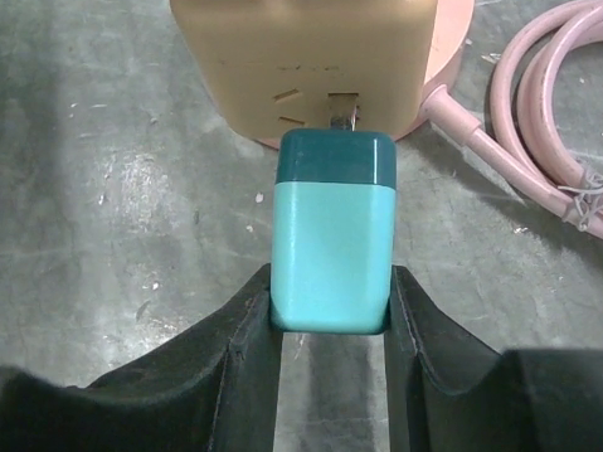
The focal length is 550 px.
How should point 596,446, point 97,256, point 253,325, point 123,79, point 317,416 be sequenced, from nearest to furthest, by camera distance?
point 596,446
point 253,325
point 317,416
point 97,256
point 123,79

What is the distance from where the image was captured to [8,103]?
0.213m

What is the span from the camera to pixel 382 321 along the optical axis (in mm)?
115

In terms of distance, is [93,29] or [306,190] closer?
[306,190]

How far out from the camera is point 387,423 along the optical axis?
166 millimetres

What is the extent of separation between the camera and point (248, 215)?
190 millimetres

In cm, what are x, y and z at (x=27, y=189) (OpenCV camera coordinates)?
(-9.5, -1.3, 20.2)

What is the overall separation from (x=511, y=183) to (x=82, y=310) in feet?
0.481

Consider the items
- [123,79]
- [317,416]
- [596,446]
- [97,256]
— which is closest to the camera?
[596,446]

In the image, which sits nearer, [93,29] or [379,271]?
[379,271]

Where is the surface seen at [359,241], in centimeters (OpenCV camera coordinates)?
(1.3, 0.3, 11.7)

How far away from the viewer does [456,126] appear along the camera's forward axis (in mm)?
174

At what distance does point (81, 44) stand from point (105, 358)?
0.120 meters

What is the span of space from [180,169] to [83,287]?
5.0 centimetres

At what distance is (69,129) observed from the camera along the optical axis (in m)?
0.207

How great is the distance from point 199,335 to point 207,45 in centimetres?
6.2

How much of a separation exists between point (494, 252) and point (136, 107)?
0.139m

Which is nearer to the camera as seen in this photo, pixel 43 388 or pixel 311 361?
pixel 43 388

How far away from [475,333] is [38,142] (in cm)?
16.7

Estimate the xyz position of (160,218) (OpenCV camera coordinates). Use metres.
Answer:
(-0.048, -0.003, 0.193)

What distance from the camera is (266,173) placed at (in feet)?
0.637

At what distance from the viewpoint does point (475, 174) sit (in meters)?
0.186

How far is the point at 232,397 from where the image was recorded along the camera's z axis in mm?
77
